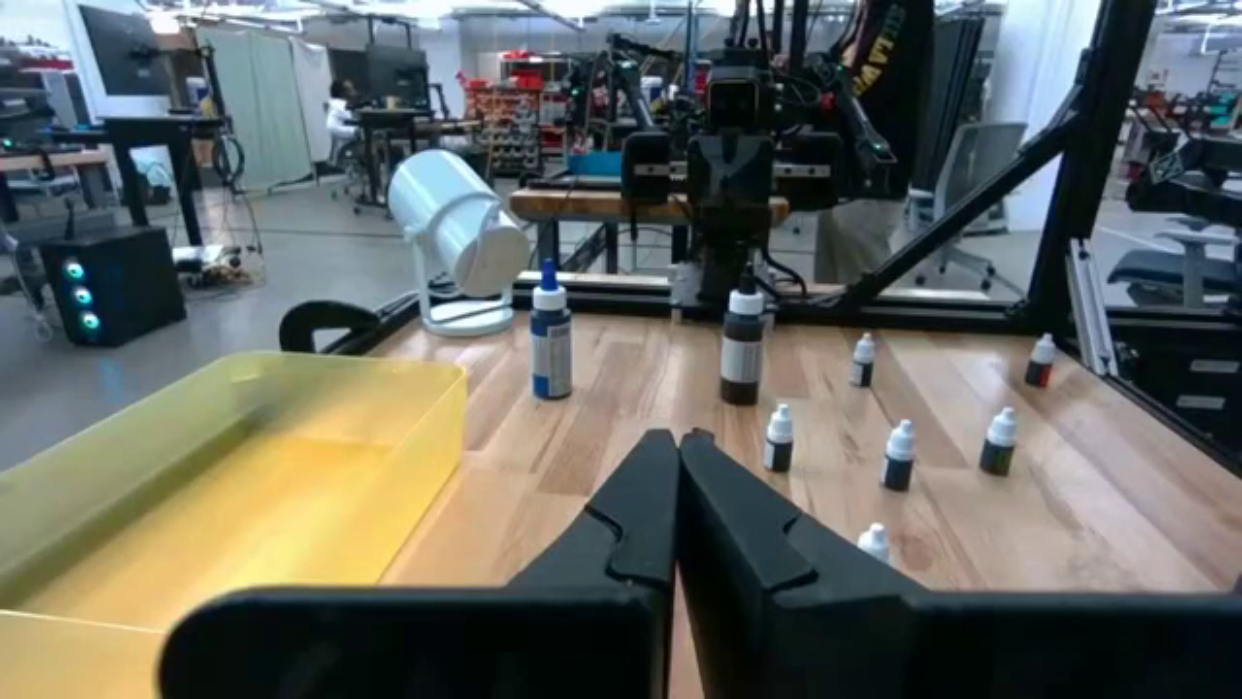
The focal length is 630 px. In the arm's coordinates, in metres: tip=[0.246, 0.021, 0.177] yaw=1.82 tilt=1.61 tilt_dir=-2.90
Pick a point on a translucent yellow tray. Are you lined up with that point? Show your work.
Translucent yellow tray: at (261, 478)
Going straight down, the gripper lands: below the image
Offset right in the image ≈ -0.261 m
Offset up in the image ≈ 0.284 m
Image right, in the arm's axes = (cos(yaw), sin(yaw)) = (cos(1.82), sin(1.82)) = (-0.247, 0.969)
Image up, in the arm's axes = (-sin(yaw), cos(yaw)) = (-0.969, -0.247)
Move = offset right × image right + offset up × image up = -0.261 × (-0.247, 0.969) + 0.284 × (-0.969, -0.247) = (-0.211, -0.323) m
Target = tip + move = (0.246, 0.021) + (-0.211, -0.323) = (0.035, -0.302) m
Distance to move = √((-0.211)² + (-0.323)²) = 0.386 m
Lined up (within 0.02 m)? 0.386 ≥ 0.02, so no
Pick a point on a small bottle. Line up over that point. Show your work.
Small bottle: at (550, 317)
Going straight down, the gripper lands: below the image
Offset right in the image ≈ -0.074 m
Offset up in the image ≈ 0.416 m
Image right, in the arm's axes = (cos(yaw), sin(yaw)) = (cos(1.82), sin(1.82)) = (-0.247, 0.969)
Image up, in the arm's axes = (-sin(yaw), cos(yaw)) = (-0.969, -0.247)
Move = offset right × image right + offset up × image up = -0.074 × (-0.247, 0.969) + 0.416 × (-0.969, -0.247) = (-0.385, -0.174) m
Target = tip + move = (0.246, 0.021) + (-0.385, -0.174) = (-0.139, -0.153) m
Distance to move = √((-0.385)² + (-0.174)²) = 0.422 m
Already lined up (within 0.02 m)? 0.422 ≥ 0.02, so no
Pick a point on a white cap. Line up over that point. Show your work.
White cap: at (899, 453)
Going straight down, the gripper lands: below the image
Offset right in the image ≈ 0.178 m
Offset up in the image ≈ 0.290 m
Image right, in the arm's axes = (cos(yaw), sin(yaw)) = (cos(1.82), sin(1.82)) = (-0.247, 0.969)
Image up, in the arm's axes = (-sin(yaw), cos(yaw)) = (-0.969, -0.247)
Move = offset right × image right + offset up × image up = 0.178 × (-0.247, 0.969) + 0.290 × (-0.969, -0.247) = (-0.325, 0.101) m
Target = tip + move = (0.246, 0.021) + (-0.325, 0.101) = (-0.079, 0.122) m
Distance to move = √((-0.325)² + 0.101²) = 0.340 m
Already lined up (within 0.02 m)? 0.340 ≥ 0.02, so no
